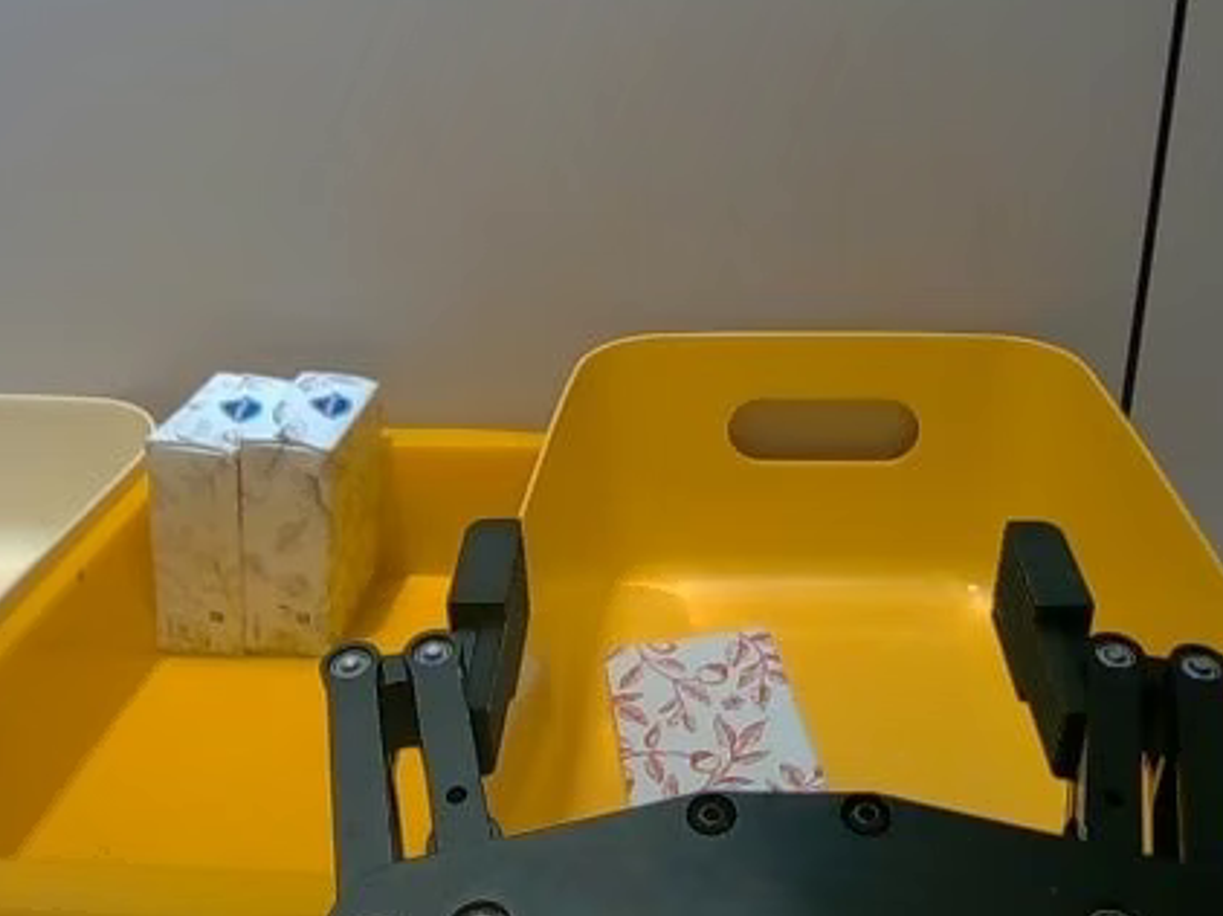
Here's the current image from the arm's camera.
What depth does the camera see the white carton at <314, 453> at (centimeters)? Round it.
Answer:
42 cm.
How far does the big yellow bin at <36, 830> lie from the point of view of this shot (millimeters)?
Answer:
380 mm.
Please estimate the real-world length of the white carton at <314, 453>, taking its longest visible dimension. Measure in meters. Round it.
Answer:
0.11 m.
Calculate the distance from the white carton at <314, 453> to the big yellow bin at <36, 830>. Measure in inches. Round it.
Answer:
6 in.
